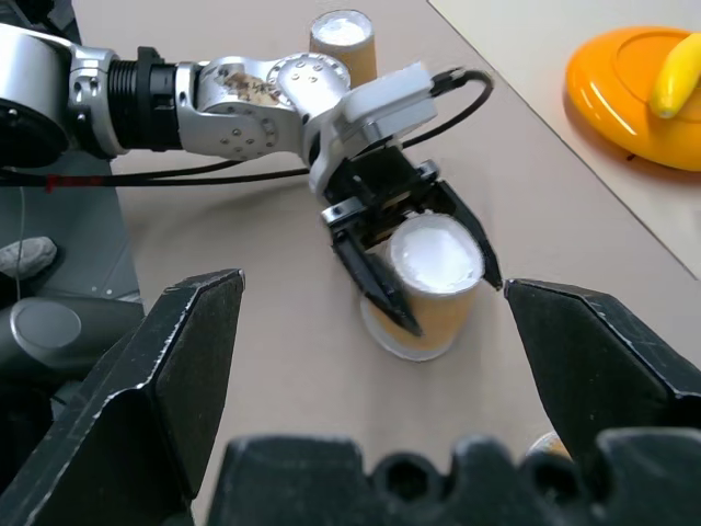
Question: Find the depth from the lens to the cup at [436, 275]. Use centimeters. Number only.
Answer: 23.8

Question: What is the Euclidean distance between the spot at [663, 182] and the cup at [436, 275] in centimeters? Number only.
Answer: 28.5

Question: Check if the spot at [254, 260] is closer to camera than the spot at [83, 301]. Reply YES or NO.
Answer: YES

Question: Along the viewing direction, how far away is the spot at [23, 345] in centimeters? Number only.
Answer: 40.3

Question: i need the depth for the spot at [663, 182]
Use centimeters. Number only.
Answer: 38.2

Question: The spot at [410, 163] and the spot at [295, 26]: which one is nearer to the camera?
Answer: spot at [410, 163]

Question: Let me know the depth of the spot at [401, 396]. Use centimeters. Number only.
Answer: 28.3

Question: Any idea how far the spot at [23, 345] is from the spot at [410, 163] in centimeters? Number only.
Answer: 39.6

